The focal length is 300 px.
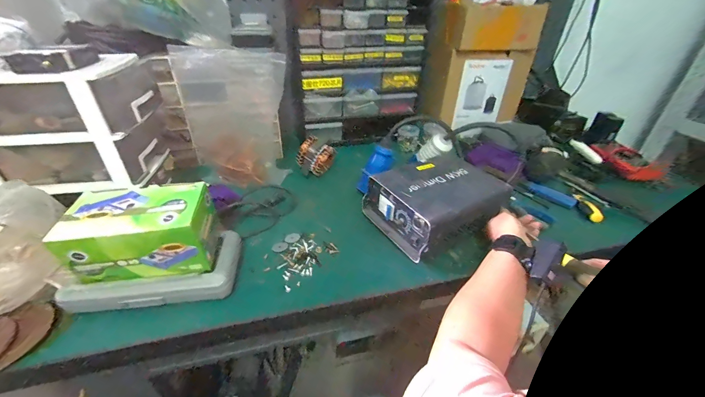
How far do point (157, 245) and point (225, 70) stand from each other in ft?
1.51

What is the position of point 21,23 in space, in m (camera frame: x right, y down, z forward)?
(-0.528, -0.279, 0.485)

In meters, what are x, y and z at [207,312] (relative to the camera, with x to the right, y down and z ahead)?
(-0.222, 0.175, 0.466)

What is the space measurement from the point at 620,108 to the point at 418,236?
1.45m

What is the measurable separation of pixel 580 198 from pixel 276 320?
72.7 cm

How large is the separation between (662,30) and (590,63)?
0.21 metres

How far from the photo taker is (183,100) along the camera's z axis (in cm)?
71.6

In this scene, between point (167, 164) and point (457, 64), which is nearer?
point (167, 164)

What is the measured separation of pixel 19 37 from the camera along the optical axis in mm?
483

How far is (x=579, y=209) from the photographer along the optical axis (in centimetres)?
69.7

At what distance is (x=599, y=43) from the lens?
1131mm

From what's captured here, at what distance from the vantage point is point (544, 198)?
0.74 metres

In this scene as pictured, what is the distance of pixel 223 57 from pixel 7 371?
2.070 feet

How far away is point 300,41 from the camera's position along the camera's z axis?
2.470ft

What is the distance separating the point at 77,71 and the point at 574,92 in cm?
159.3

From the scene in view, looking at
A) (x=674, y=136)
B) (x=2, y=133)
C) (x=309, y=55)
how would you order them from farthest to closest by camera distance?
1. (x=674, y=136)
2. (x=309, y=55)
3. (x=2, y=133)

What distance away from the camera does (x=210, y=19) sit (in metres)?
0.67

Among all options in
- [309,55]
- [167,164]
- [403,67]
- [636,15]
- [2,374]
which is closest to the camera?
[2,374]

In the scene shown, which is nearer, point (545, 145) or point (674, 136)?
point (545, 145)

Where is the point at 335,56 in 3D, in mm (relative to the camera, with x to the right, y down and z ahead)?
(-44, -372, 797)

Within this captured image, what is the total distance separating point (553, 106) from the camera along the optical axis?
1.02 metres

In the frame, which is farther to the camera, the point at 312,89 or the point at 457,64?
the point at 457,64

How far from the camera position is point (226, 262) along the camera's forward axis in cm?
48.6
